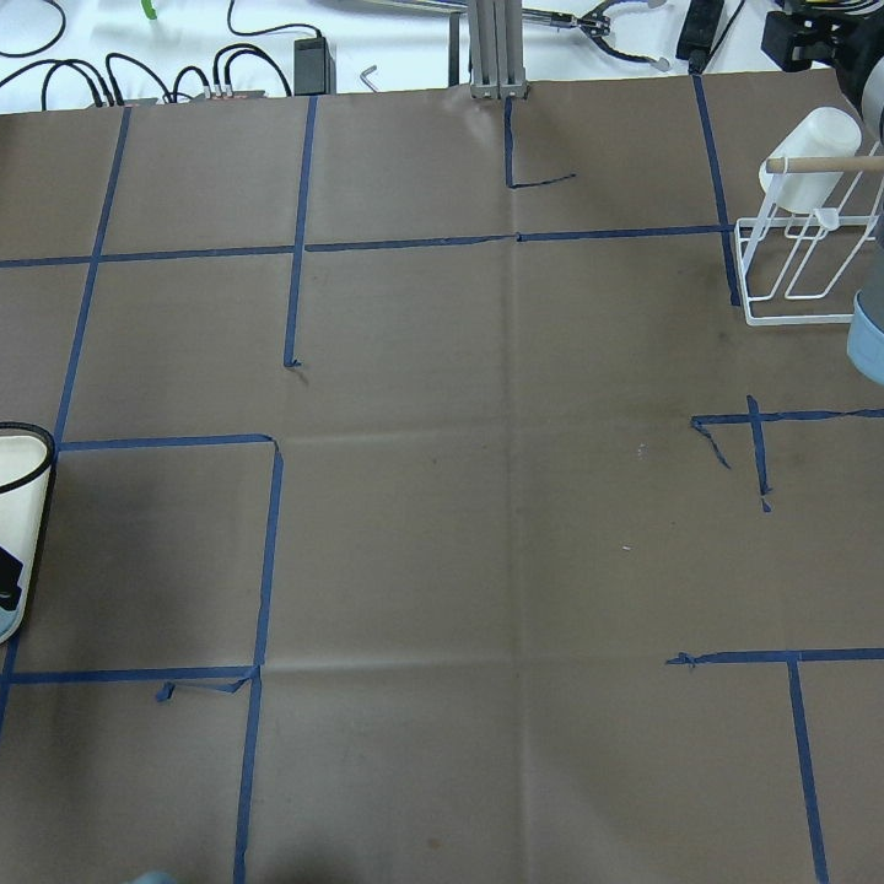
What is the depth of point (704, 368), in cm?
90.1
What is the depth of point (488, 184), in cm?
101.6
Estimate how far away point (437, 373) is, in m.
0.91
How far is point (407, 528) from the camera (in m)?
0.84
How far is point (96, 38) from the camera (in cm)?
127.8
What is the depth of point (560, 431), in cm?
88.1
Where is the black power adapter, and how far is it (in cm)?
(313, 65), 120.6 cm
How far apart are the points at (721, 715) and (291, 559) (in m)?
0.43
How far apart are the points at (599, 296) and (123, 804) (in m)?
0.68
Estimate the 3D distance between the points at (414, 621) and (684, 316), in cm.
43.6
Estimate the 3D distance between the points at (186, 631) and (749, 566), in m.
0.54
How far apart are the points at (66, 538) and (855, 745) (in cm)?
77.0
